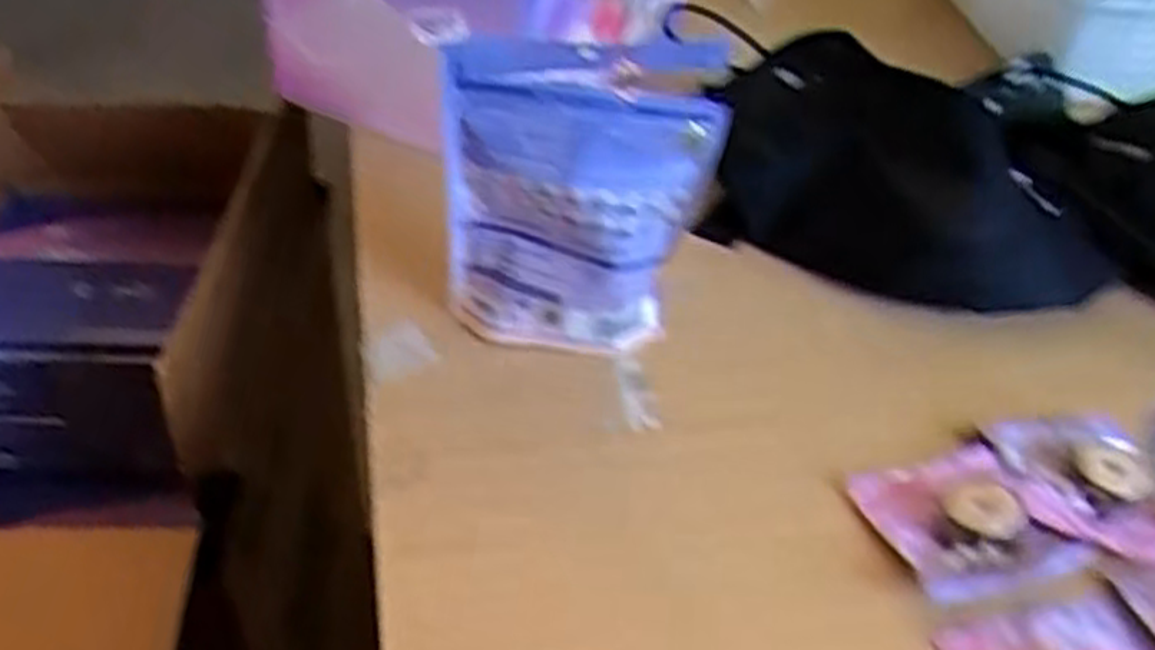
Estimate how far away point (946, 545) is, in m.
0.46
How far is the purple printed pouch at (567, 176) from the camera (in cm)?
53.3
